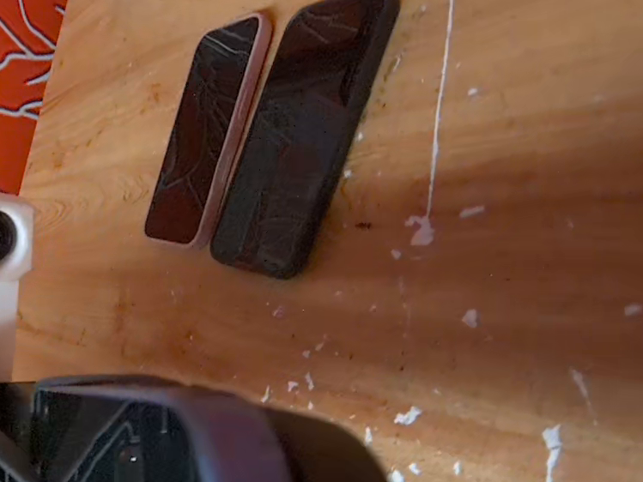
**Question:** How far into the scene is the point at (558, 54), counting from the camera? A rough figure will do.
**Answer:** around 11 in

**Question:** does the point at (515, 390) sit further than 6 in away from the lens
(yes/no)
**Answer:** yes

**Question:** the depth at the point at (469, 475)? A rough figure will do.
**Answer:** around 10 in

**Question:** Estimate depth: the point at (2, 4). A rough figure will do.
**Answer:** around 28 in

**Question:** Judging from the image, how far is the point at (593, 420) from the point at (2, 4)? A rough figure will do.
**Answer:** around 30 in

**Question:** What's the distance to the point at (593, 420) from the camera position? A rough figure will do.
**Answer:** around 9 in

